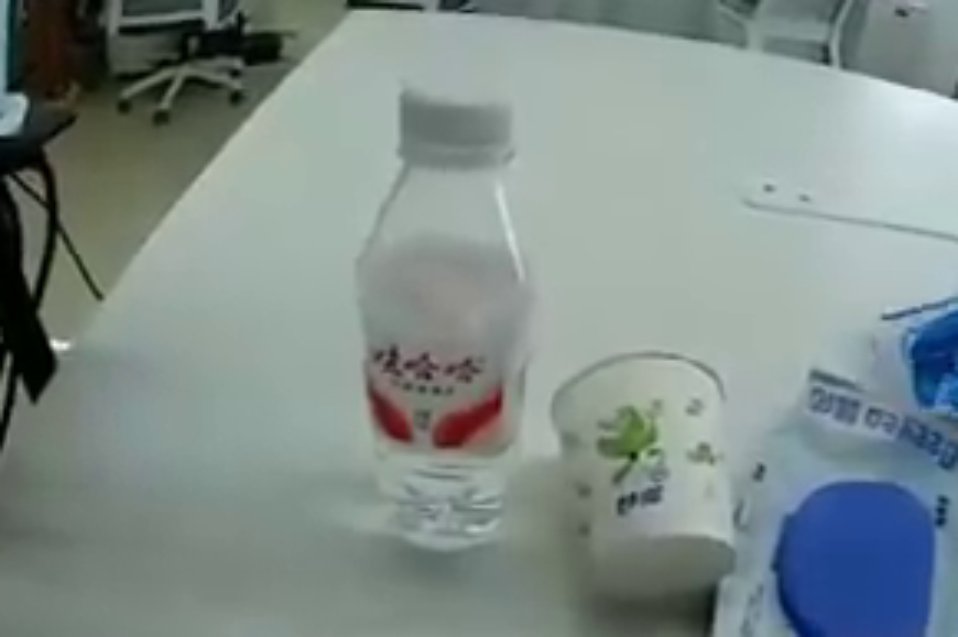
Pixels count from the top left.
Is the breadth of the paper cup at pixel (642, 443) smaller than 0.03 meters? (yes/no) No.
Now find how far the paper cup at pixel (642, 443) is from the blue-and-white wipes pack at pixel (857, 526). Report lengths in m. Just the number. 0.116
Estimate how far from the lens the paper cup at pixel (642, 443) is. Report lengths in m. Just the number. 0.246
